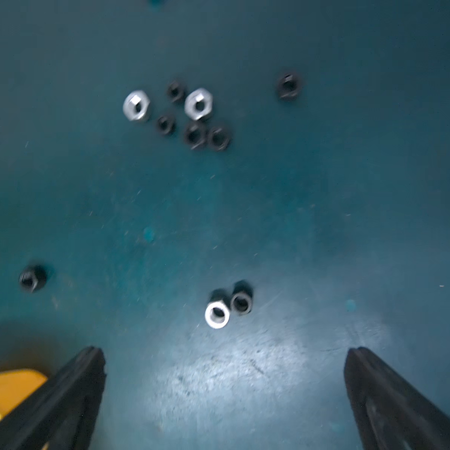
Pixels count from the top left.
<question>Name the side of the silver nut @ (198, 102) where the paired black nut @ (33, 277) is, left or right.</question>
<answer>left</answer>
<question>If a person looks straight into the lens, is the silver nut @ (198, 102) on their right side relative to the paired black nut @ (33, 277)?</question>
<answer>no</answer>
